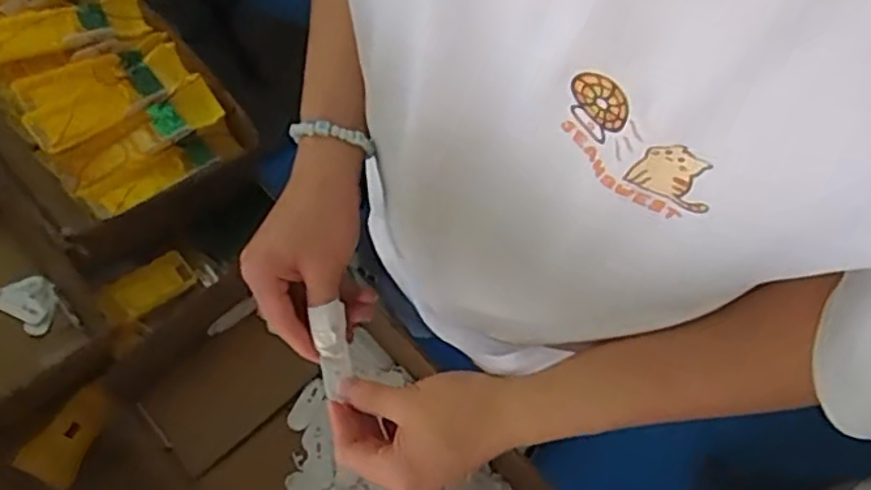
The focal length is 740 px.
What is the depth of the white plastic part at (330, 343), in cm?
49.4
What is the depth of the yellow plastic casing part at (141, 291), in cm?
70.9
